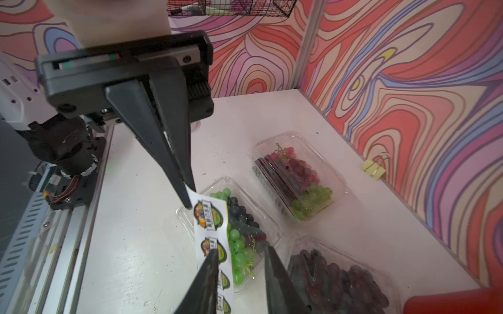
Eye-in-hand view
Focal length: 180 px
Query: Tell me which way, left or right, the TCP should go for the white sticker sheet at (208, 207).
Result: Left
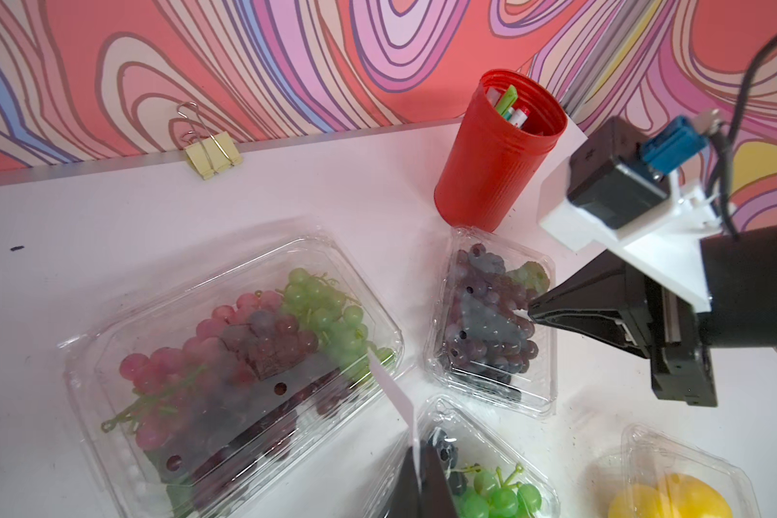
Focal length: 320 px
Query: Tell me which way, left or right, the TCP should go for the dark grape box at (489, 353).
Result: Right
